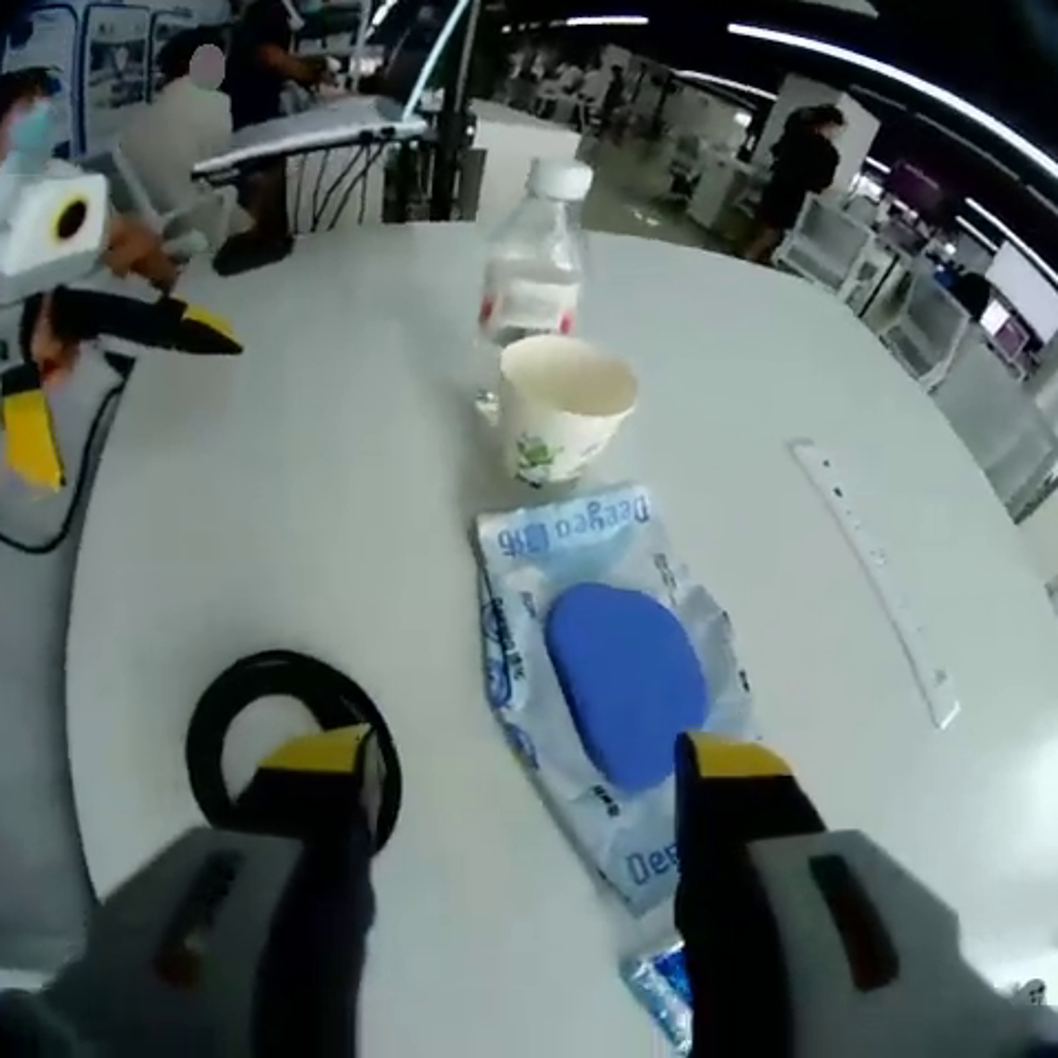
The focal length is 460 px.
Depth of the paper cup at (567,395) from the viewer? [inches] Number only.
9.6
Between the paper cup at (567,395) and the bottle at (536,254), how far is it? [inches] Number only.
3.2
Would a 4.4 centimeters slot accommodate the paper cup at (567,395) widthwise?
No.
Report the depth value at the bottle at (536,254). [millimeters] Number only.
211
